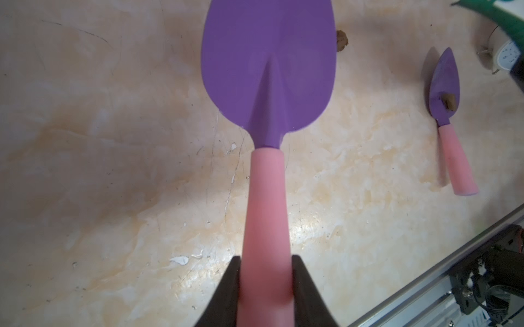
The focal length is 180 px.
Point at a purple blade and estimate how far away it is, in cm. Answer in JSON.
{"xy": [270, 42], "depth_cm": 9.2}
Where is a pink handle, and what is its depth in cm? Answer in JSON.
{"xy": [459, 169], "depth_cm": 26.9}
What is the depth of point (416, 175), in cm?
28.1
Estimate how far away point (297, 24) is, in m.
0.09
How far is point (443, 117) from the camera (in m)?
0.29
